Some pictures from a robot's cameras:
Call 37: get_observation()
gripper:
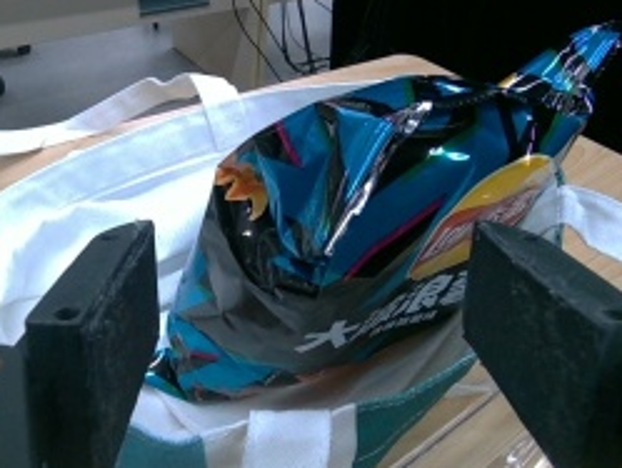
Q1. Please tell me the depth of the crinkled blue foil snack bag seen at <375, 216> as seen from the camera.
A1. About 6.0 inches.

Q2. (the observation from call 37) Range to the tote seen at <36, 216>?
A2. About 11.3 inches.

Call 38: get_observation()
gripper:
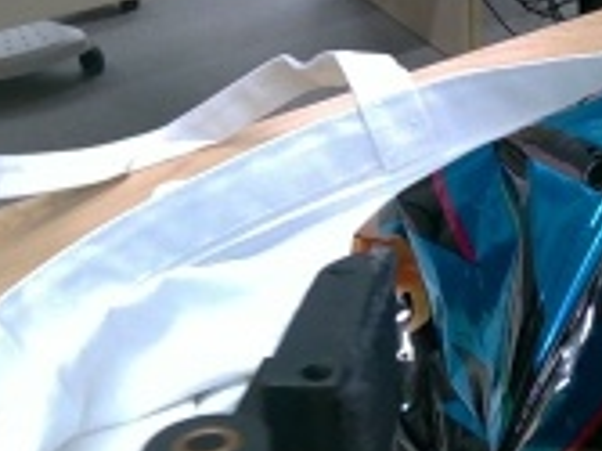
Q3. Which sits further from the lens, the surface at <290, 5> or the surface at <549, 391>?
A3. The surface at <290, 5>.

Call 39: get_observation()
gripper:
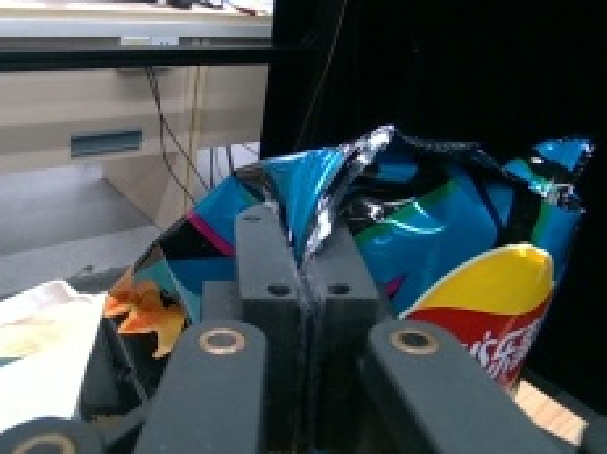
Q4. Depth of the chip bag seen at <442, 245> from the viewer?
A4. About 5.2 inches.

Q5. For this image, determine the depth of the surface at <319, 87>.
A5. About 58.4 inches.

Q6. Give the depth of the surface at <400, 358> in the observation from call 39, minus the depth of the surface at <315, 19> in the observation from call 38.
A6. -74.6 inches.

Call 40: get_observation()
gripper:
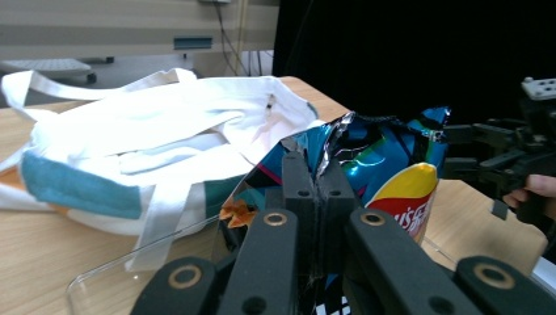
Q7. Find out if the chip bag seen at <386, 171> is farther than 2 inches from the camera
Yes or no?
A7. Yes.

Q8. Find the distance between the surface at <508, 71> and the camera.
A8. About 38.9 inches.

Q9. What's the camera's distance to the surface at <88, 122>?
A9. About 13.3 inches.

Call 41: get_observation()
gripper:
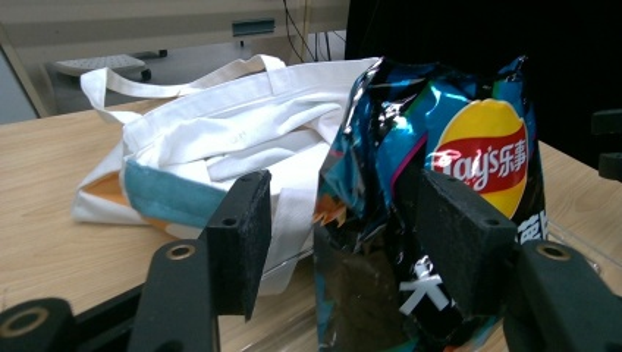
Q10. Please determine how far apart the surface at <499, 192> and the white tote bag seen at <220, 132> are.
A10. About 11.7 inches.

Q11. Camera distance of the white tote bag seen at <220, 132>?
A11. About 14.3 inches.

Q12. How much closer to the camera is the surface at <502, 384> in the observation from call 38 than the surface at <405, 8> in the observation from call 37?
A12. 53.8 inches.

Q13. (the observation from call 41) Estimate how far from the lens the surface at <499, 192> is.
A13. About 5.5 inches.

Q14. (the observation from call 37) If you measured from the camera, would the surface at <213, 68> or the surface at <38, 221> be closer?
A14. The surface at <38, 221>.

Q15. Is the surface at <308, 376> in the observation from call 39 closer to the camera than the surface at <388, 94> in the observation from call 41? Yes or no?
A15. Yes.

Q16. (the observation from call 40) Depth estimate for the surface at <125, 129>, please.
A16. About 14.5 inches.

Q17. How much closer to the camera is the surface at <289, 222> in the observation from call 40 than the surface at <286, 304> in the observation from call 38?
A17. 9.4 inches.

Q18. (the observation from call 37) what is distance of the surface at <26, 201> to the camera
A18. About 11.2 inches.

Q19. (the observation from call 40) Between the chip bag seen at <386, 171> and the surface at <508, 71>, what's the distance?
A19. About 46.9 inches.

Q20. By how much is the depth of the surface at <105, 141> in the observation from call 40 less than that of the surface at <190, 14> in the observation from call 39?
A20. 44.4 inches.

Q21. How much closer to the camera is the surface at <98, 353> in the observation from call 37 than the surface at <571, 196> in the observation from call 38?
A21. 1.0 inches.

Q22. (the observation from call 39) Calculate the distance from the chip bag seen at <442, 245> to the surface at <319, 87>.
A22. About 55.1 inches.

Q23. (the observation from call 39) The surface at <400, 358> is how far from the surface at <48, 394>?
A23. About 14.6 inches.

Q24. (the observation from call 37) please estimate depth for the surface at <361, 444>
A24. About 6.8 inches.

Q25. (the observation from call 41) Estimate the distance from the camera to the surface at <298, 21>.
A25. About 60.8 inches.

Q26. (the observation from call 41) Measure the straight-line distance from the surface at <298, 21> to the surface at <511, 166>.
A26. About 62.8 inches.

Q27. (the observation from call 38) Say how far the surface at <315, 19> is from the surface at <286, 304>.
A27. About 68.6 inches.

